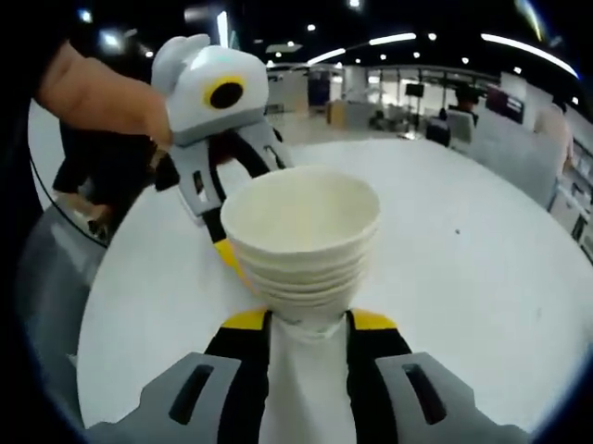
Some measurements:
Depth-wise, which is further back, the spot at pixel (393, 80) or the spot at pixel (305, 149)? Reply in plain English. the spot at pixel (393, 80)
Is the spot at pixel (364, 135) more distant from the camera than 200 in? no
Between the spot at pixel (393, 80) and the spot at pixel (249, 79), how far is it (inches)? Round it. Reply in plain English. 235 in or so.
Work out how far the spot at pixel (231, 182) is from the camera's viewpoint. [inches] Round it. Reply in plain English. Around 15 in.
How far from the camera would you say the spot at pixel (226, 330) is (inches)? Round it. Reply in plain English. 3 in.
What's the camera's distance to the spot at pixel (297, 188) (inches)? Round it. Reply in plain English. Close to 4 in.
